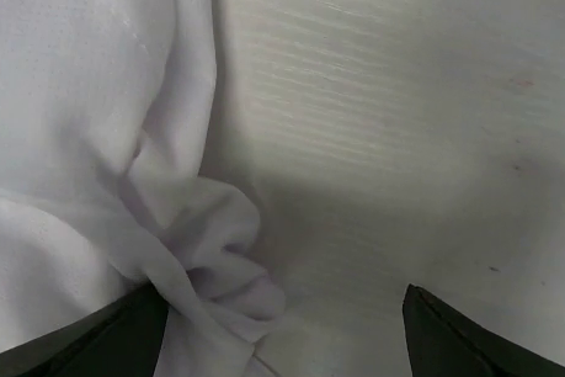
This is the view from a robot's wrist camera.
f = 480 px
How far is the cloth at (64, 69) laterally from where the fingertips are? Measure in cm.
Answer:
left by 4.8
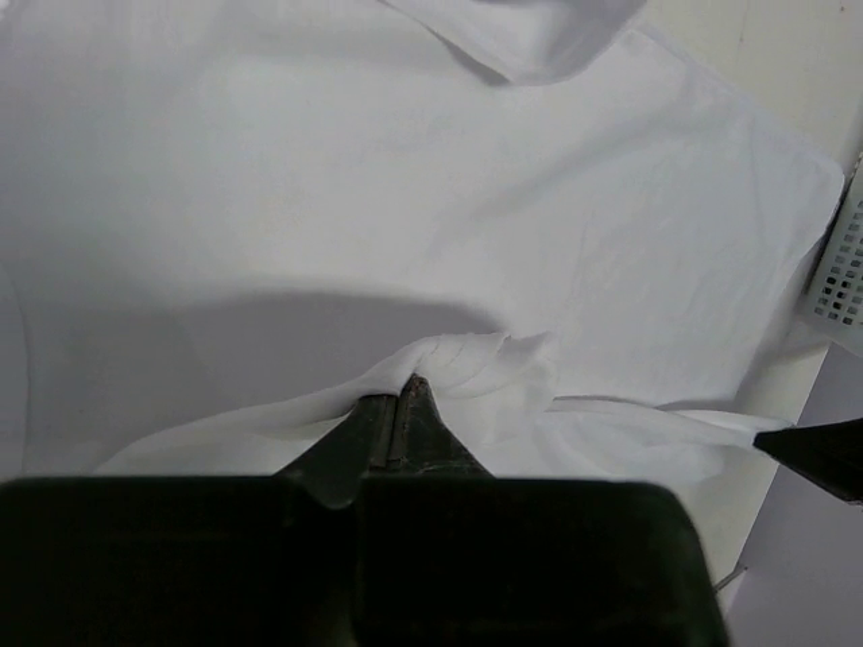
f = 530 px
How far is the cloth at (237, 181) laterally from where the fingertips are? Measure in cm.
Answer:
left by 5.6
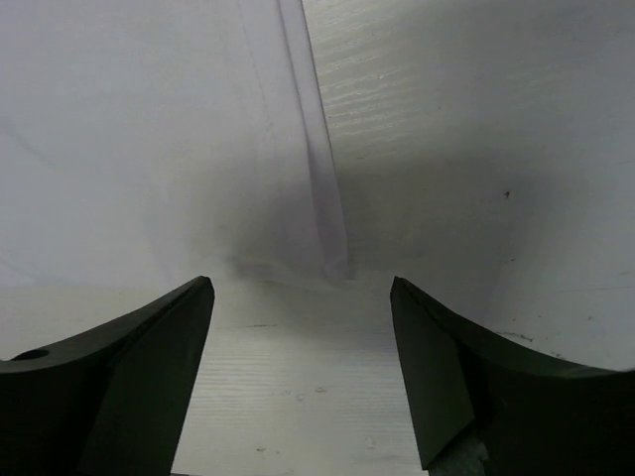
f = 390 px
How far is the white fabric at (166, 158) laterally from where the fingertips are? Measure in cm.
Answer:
left by 5.1
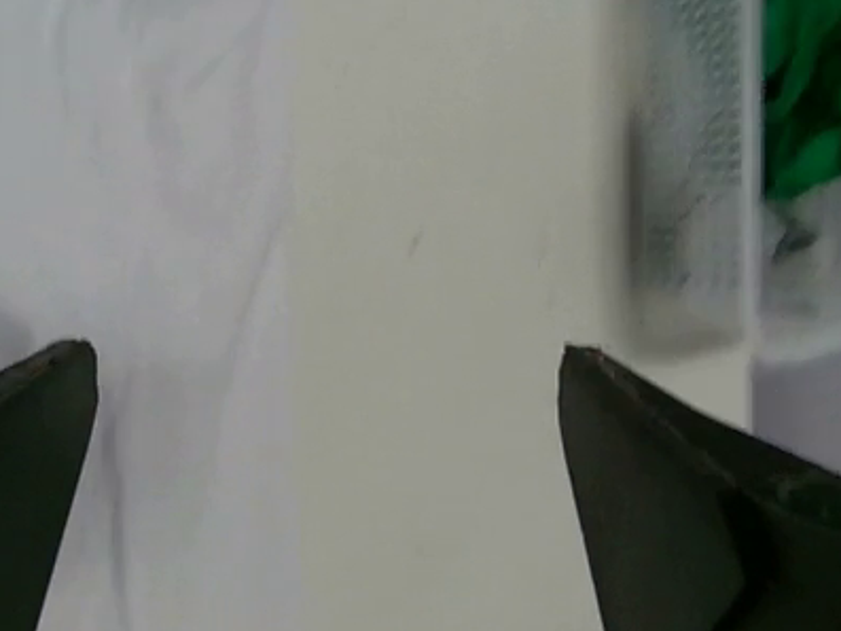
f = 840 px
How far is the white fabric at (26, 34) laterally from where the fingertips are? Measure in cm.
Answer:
left by 12.6
